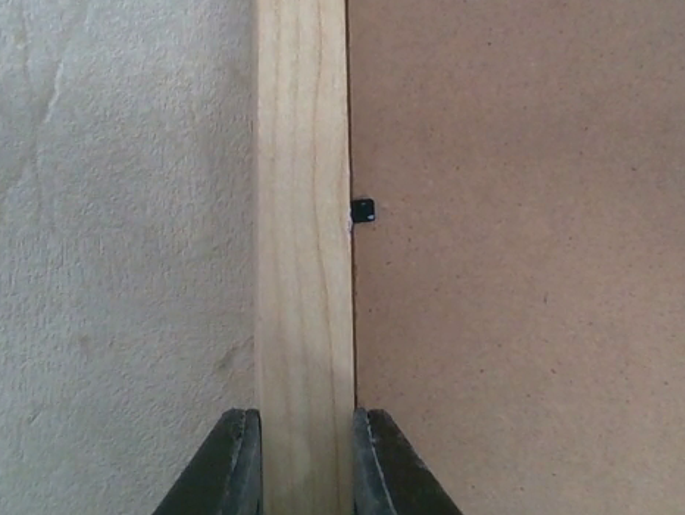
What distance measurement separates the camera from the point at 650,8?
4.81 inches

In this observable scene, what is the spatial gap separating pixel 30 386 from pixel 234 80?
66mm

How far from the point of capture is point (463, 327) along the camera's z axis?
0.108m

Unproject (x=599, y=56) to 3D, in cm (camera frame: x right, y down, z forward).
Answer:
(5.2, -4.1, 11.8)

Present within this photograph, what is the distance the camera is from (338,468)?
9.4 centimetres

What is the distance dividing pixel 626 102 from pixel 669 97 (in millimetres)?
10

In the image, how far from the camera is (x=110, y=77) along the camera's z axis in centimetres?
10.2

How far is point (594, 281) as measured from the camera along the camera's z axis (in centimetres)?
11.5

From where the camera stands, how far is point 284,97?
9.7cm

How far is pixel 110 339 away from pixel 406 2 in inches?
3.30

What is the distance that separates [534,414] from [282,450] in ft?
0.160

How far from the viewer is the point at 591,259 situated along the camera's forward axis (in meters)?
0.115

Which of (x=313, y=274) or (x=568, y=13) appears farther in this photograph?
(x=568, y=13)

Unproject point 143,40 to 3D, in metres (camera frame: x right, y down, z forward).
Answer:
(-0.037, -0.040, 0.103)

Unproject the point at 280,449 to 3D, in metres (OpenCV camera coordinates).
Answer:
(-0.010, 0.030, 0.092)

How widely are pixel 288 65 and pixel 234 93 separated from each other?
0.014m

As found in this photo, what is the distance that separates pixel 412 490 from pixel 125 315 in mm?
59

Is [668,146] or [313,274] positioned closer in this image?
[313,274]

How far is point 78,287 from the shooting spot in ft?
0.323

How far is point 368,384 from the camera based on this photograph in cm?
10.4
